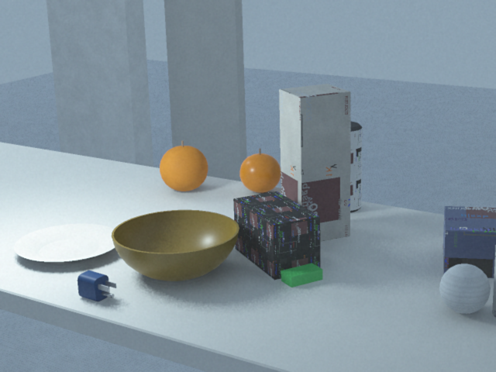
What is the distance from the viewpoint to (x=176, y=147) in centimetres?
151.5

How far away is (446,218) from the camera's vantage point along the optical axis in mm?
1175

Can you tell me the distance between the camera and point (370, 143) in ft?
14.822

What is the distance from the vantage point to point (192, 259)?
111.3 cm

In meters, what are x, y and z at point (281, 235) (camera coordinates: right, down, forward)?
(0.042, 0.062, 1.145)

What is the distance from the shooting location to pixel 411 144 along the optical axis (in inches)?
176.36

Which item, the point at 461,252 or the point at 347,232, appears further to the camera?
the point at 347,232

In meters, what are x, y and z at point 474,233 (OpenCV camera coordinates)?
(0.281, 0.059, 1.129)

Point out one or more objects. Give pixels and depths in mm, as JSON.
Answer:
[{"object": "block", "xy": [301, 275], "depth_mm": 1137}, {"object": "plate", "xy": [66, 243], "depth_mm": 1295}]

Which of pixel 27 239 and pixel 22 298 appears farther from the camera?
pixel 27 239

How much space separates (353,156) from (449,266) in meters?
0.280

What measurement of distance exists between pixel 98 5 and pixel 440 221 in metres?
2.217

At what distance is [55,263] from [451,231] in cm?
52.5

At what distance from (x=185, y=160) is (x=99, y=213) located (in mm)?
166

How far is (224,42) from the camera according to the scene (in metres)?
3.746

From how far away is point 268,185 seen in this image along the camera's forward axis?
1483 millimetres

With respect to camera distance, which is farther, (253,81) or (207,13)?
(253,81)

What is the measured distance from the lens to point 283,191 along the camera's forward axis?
130.6 centimetres
